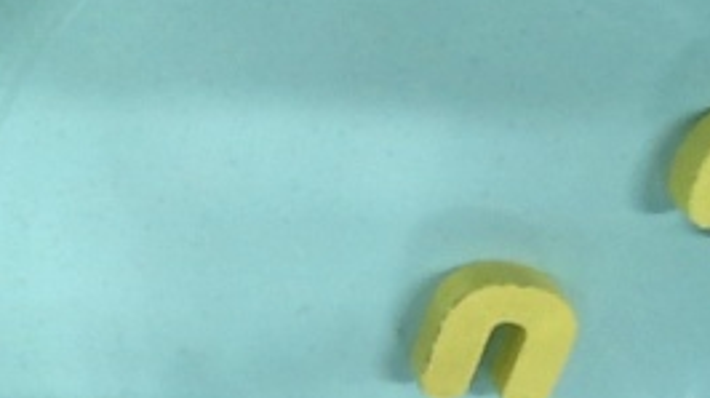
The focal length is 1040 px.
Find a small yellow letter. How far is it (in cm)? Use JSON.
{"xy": [484, 295], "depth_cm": 16.1}
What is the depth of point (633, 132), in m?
0.157
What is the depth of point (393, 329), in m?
0.170
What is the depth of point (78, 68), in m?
0.143
